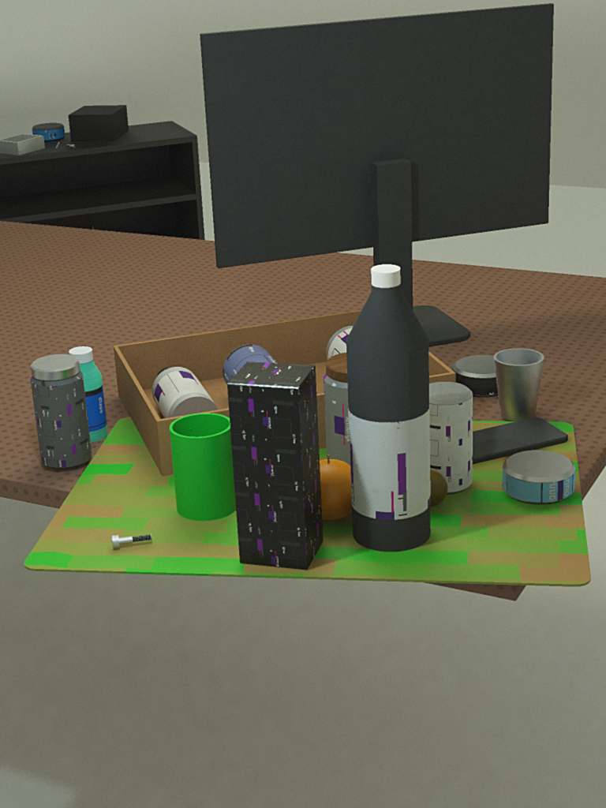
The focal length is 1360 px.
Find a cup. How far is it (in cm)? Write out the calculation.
Pixel: (518, 382)
Edge pixels: (519, 349), (519, 420)
Apparent span = 420 - 349 = 71 px
Physical span ≈ 9.8 cm
Distance = focal length × physical span / apparent span = 1360 × 9.8 / 71 = 187.7 cm
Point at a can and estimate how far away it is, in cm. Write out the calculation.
Pixel: (538, 476)
Edge pixels: (503, 477), (574, 477)
Apparent span = 574 - 503 = 71 px
Physical span ≈ 8.3 cm
Distance = focal length × physical span / apparent span = 1360 × 8.3 / 71 = 159.0 cm
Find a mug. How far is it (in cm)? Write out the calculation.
Pixel: (203, 466)
Edge pixels: (198, 413), (206, 520)
Apparent span = √((206 - 198)² + (520 - 413)²) = 107 px
Physical span ≈ 12.8 cm
Distance = focal length × physical span / apparent span = 1360 × 12.8 / 107 = 162.7 cm
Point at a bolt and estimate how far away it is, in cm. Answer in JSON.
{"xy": [128, 540], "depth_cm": 152.6}
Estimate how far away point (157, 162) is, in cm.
380.0
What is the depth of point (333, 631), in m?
2.743
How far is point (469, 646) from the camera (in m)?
2.670
